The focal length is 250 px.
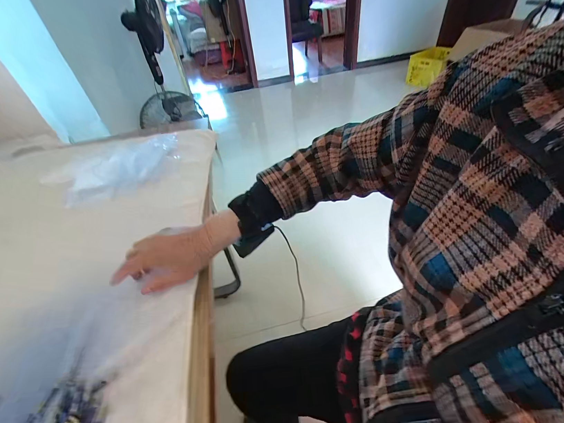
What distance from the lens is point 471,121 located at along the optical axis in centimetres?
20.2

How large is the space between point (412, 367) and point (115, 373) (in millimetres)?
350

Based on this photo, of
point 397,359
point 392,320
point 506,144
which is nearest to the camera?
point 506,144

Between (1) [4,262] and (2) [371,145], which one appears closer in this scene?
(2) [371,145]

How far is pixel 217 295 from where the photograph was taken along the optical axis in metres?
1.137

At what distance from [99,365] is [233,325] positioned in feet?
2.803

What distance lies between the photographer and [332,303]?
42.46 inches

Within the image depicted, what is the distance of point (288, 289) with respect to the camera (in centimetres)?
117.5

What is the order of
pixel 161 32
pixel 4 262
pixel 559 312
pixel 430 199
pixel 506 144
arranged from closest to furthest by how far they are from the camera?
pixel 559 312
pixel 506 144
pixel 430 199
pixel 4 262
pixel 161 32

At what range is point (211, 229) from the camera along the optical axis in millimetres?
358

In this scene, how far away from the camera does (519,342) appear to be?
141 mm

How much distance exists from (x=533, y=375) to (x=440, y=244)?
9.7 centimetres

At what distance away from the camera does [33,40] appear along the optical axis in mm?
1081

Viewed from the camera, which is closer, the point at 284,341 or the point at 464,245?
the point at 464,245

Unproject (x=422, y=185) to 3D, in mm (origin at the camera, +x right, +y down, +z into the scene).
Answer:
(137, -25, 244)

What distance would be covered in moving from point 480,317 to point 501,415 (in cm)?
5.6

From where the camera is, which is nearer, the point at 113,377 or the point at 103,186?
the point at 113,377

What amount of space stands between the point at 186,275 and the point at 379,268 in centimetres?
92.2

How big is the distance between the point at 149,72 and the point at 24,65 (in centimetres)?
83.8

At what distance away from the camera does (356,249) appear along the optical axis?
104.1cm

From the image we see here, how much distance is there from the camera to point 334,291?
107.0 centimetres

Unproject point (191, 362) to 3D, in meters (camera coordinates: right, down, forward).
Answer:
(-0.107, 0.179, 0.297)

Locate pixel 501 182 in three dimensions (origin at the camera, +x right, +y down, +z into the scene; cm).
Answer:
(14.7, -1.9, 16.7)
